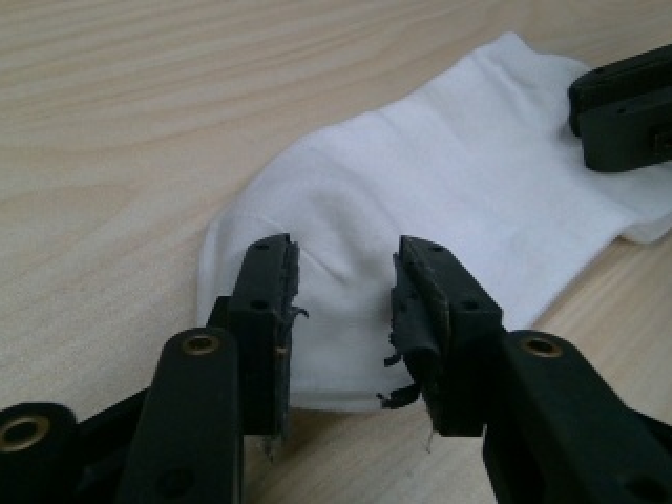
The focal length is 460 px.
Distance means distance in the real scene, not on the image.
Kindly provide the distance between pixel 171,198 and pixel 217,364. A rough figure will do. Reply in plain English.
Measured in 3D, the distance from pixel 171,198 to pixel 217,364 is 7 centimeters.

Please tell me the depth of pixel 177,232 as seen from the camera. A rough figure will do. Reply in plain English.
The range from the camera to pixel 177,232 is 12 centimeters.

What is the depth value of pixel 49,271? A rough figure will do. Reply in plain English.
Seen from the camera, pixel 49,271 lies at a depth of 10 centimeters.

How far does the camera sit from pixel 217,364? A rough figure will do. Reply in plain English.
The distance between the lens and pixel 217,364 is 6 centimeters.

